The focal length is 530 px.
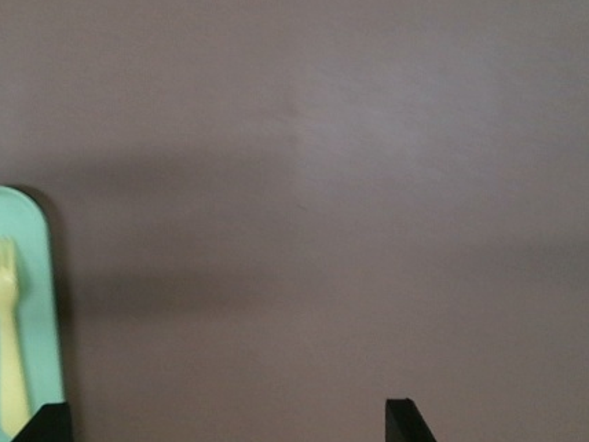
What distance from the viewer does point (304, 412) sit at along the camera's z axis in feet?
1.40

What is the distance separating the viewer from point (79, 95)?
38.3cm

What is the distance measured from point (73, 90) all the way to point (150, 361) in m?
0.21

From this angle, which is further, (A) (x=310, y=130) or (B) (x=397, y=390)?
(B) (x=397, y=390)

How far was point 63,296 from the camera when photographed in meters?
0.40

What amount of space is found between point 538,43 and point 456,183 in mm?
119

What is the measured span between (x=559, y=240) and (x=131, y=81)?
0.35 metres

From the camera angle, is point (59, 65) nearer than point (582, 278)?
Yes

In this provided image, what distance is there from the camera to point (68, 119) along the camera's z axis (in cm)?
38.4

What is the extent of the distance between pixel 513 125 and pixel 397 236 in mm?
120

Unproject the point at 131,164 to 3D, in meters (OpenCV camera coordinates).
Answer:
(-0.122, -0.042, 0.391)

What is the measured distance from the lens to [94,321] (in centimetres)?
40.5

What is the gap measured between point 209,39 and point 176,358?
0.24 metres

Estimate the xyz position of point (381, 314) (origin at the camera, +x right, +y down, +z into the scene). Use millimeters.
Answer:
(67, 73, 419)

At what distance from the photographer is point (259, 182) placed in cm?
40.0

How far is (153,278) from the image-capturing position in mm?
404

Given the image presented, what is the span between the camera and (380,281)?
0.42m

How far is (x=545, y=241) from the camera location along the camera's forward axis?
421 mm

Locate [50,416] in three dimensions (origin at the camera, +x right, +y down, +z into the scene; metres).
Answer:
(-0.063, 0.051, 0.135)

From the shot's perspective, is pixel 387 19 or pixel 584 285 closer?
pixel 387 19

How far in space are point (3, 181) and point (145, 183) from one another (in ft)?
0.35
